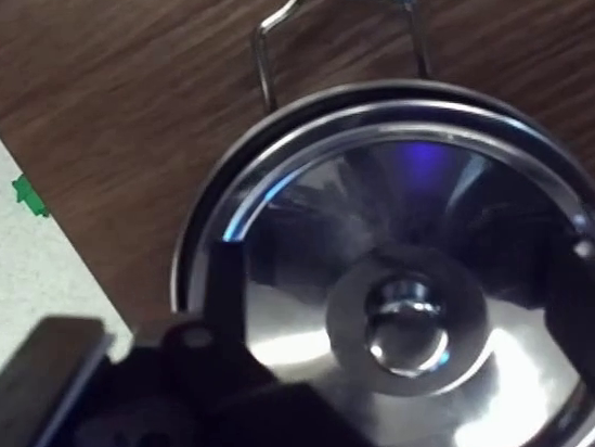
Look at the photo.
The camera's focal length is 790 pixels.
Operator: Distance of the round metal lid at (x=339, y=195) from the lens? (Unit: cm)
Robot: 16.8 centimetres
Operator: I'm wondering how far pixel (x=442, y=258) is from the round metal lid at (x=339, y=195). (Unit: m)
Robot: 0.025 metres
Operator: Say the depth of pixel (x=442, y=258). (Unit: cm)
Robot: 16.5 centimetres
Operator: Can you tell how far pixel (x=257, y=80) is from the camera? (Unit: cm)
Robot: 19.5 centimetres
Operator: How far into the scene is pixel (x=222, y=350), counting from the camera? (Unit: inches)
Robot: 4.6 inches
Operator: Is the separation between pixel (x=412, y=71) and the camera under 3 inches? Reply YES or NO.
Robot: NO
